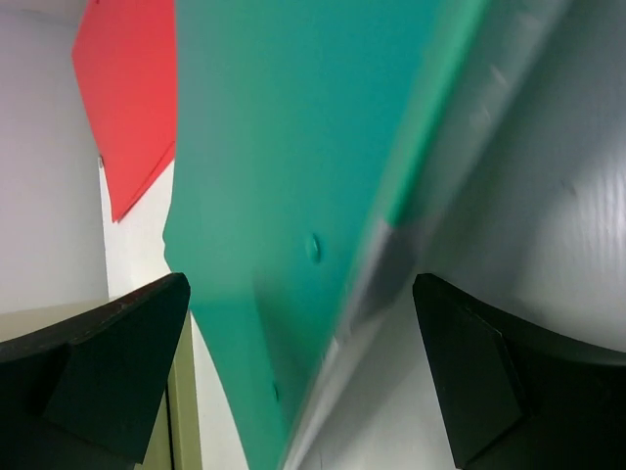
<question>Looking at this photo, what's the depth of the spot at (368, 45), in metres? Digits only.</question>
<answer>0.154</answer>
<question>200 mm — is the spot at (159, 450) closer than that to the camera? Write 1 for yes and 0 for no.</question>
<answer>0</answer>
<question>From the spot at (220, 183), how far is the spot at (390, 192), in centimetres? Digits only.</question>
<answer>13.3</answer>
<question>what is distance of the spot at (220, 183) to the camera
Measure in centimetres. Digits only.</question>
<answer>24.8</answer>
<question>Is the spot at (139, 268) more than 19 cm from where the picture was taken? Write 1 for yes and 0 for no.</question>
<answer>1</answer>
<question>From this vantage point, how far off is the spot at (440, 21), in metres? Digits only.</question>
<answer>0.131</answer>
